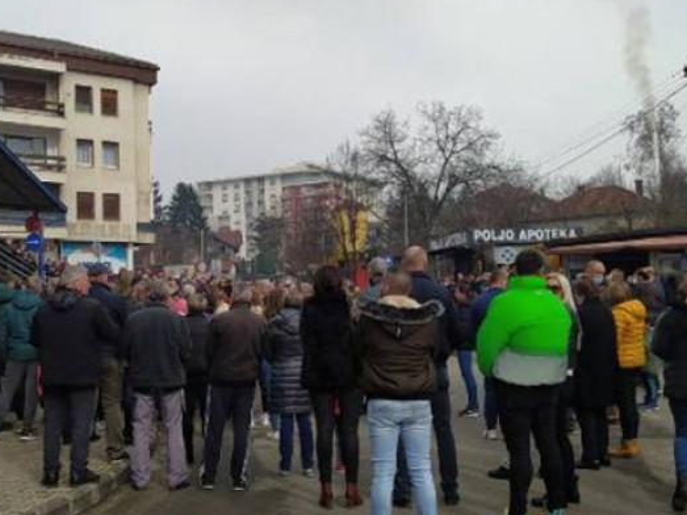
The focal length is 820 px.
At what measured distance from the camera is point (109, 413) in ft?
27.2

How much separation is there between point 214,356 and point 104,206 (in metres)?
45.7

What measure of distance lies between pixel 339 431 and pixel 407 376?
178 centimetres

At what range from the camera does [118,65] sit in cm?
5178

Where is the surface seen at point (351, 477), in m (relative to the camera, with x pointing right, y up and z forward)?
(0.06, -1.85, 6.92)

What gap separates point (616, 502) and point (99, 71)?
49600 millimetres

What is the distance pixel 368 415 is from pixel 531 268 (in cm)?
166

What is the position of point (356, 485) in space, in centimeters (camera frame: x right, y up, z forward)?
(11, -194, 701)

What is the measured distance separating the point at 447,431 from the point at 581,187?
70229 mm

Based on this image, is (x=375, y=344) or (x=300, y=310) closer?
(x=375, y=344)

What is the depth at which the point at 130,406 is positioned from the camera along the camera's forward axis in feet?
30.6

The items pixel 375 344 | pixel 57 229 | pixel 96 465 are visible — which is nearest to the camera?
pixel 375 344

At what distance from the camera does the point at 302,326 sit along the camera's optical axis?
6998 mm

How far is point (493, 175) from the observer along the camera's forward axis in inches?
2252

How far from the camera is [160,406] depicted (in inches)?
303

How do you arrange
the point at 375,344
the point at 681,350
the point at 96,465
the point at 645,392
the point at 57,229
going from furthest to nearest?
the point at 57,229, the point at 645,392, the point at 96,465, the point at 681,350, the point at 375,344

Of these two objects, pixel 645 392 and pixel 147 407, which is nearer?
pixel 147 407

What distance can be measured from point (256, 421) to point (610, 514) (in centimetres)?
639

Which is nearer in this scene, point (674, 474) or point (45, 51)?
point (674, 474)

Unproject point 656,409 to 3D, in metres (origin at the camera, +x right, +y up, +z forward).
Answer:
(4.20, -2.06, 11.48)

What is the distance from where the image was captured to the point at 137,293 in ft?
37.4

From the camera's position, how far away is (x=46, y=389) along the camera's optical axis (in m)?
7.13

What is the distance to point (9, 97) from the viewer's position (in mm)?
47839
